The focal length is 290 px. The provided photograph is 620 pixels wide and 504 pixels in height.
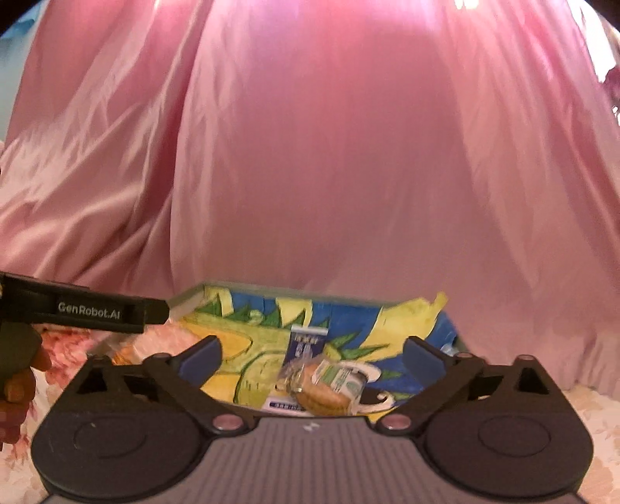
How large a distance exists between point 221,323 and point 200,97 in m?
0.311

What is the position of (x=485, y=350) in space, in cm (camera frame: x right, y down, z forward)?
(26.6, 12.5, 37.1)

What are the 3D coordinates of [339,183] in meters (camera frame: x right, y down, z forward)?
(0.039, -0.125, 0.401)

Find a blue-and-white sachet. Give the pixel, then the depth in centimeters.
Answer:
(306, 344), 30.6 centimeters

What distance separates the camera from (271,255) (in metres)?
0.414

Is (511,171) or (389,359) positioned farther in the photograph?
(511,171)

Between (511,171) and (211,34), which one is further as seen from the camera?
(511,171)

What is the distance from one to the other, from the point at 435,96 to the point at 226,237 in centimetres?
40.6

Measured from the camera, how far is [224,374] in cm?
25.3

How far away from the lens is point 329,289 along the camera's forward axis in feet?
1.447

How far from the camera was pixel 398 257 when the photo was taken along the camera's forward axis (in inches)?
16.92

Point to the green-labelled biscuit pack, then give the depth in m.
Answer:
[330, 387], 0.195 m

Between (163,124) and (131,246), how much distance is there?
18.9 cm

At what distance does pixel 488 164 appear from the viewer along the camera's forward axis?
1.238ft

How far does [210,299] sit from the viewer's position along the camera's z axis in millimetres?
416

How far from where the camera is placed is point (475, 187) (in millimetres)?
401

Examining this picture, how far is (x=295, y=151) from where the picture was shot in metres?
0.373

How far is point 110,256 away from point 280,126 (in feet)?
0.986

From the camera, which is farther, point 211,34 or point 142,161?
point 142,161
